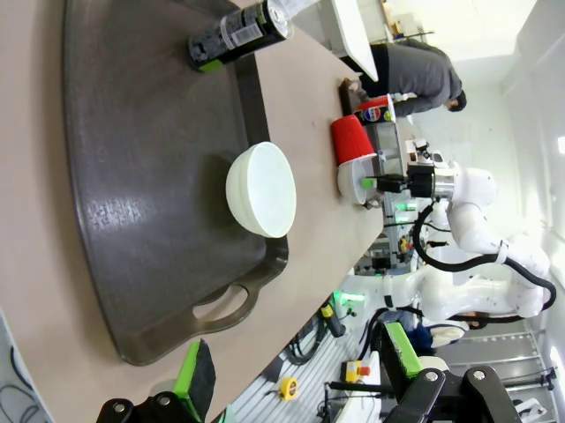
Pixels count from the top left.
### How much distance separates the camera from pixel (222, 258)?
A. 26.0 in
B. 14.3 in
B

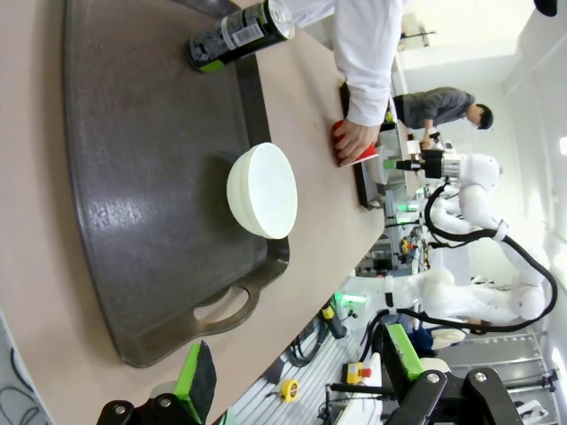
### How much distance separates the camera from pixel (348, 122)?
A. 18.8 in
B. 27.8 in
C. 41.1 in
B

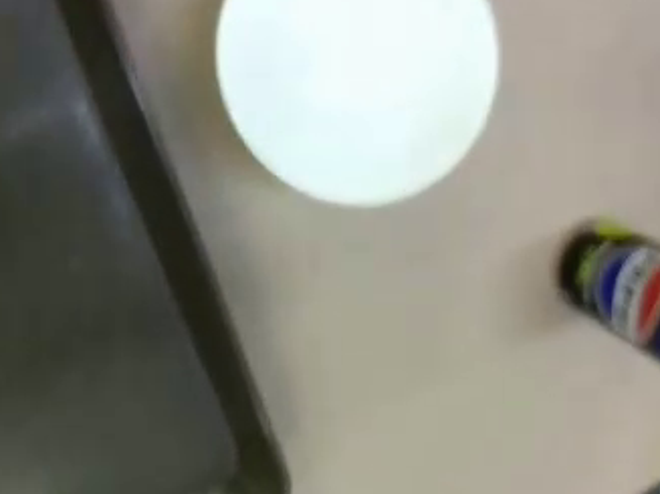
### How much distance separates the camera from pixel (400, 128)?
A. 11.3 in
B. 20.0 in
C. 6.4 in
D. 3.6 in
A

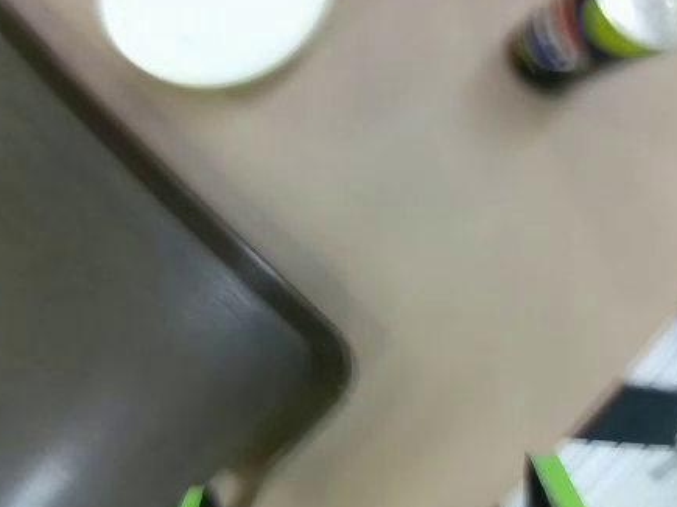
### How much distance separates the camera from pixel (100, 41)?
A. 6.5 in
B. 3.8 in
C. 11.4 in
C

